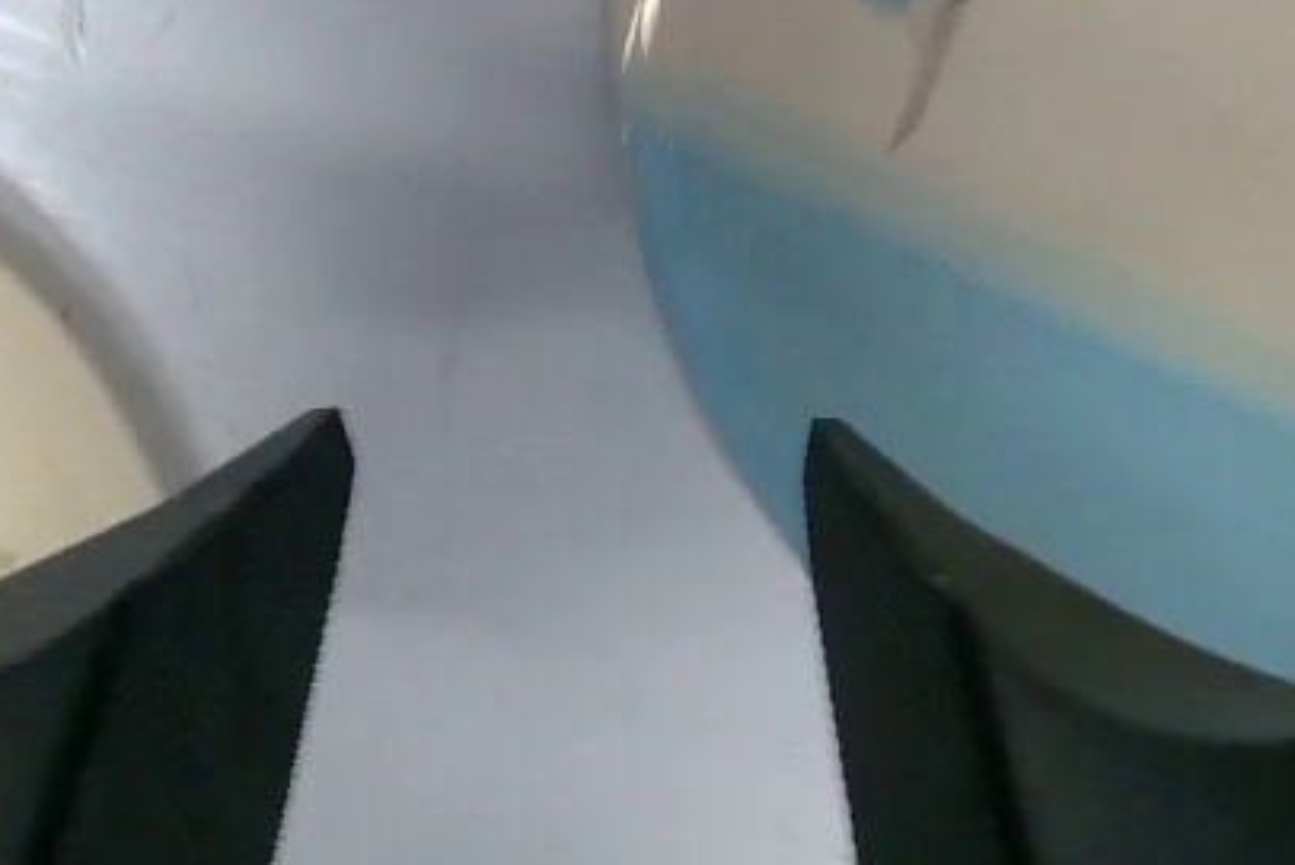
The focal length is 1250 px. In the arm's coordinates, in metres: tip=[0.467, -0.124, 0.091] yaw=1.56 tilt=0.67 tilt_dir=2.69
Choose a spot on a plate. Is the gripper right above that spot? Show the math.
Plate: at (1121, 4)
Going straight down, the gripper lands at: (432, 253)
Gap right in the image ≈ 0.133 m
Gap up in the image ≈ 0.045 m
Image right, in the arm's axes = (cos(yaw), sin(yaw)) = (cos(1.56), sin(1.56)) = (0.011, 1.000)
Image up, in the arm's axes = (-sin(yaw), cos(yaw)) = (-1.000, 0.011)
Move = gap right · image right + gap up · image up = 0.133 · (0.011, 1.000) + 0.045 · (-1.000, 0.011) = (-0.044, 0.133) m
Target = tip + move = (0.467, -0.124) + (-0.044, 0.133) = (0.423, 0.009) m
Length of the move = √((-0.044)² + 0.133²) = 0.140 m
Lined up (within 0.02 m)? 0.140 ≥ 0.02, so no
